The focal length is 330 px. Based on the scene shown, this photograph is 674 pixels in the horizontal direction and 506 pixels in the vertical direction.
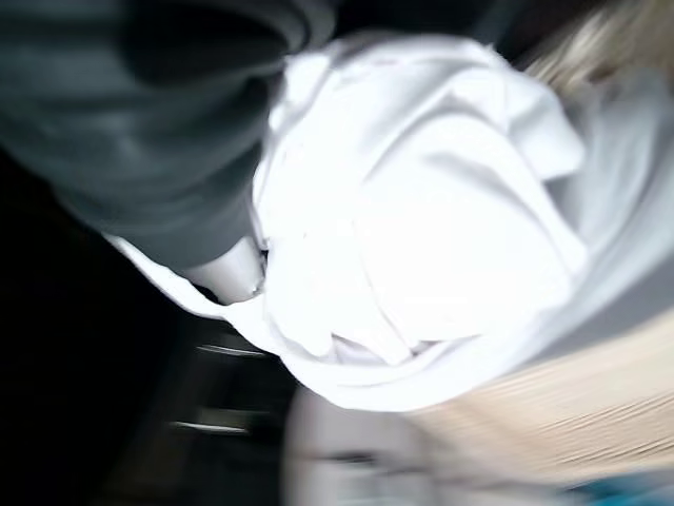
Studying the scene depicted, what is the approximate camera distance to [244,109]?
0.212ft

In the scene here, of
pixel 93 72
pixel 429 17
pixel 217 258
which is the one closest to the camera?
pixel 93 72

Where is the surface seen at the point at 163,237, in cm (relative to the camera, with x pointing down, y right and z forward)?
(-0.8, -3.9, 8.4)

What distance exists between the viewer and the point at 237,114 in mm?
64

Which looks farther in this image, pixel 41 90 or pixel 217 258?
pixel 217 258

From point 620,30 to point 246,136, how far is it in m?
0.177

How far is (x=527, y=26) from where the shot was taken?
0.485 ft

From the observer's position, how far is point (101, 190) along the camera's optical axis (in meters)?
0.066

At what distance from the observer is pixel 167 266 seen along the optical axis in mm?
94

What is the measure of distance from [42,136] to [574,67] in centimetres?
19.9

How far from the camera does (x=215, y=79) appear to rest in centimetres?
5.5

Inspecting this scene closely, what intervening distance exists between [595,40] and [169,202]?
19.0cm

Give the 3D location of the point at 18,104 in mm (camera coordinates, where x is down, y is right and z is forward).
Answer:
(-24, -44, 48)

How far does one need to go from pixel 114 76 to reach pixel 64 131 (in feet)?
0.049

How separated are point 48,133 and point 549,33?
0.638 ft

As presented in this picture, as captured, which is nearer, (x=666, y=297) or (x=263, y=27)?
(x=263, y=27)

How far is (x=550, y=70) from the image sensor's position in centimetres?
15.2

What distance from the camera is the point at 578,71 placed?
150 mm

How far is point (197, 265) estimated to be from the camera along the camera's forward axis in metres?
0.095

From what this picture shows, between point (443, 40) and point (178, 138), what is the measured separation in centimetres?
6.4

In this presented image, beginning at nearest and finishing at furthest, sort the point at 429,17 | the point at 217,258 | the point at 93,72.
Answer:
the point at 93,72 < the point at 217,258 < the point at 429,17

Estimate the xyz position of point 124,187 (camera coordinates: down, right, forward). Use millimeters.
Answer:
(-16, -38, 65)

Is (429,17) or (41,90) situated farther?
(429,17)
